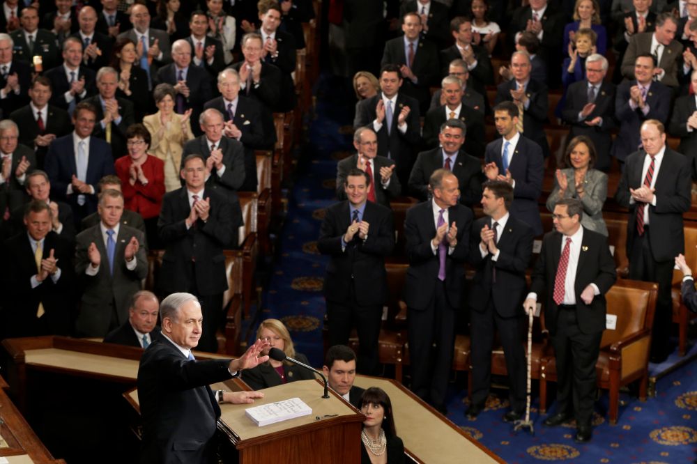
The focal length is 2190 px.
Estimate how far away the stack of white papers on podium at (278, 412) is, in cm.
688.3
